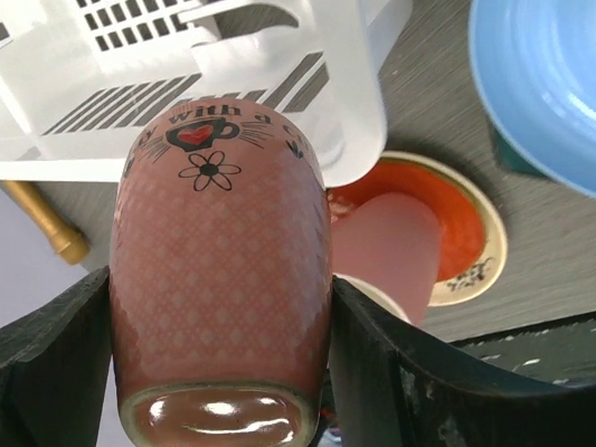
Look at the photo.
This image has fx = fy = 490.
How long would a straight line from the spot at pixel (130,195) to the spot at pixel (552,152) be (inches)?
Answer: 9.5 inches
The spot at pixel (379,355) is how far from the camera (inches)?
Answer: 3.8 inches
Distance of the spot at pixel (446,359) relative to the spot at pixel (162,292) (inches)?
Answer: 2.3 inches
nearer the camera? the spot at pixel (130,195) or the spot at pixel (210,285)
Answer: the spot at pixel (210,285)
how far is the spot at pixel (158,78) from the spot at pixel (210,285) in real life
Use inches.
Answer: 13.2 inches
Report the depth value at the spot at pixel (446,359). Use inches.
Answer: 3.4 inches
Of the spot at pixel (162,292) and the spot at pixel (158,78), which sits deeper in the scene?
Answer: the spot at pixel (158,78)
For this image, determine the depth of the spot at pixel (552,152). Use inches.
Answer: 11.0 inches
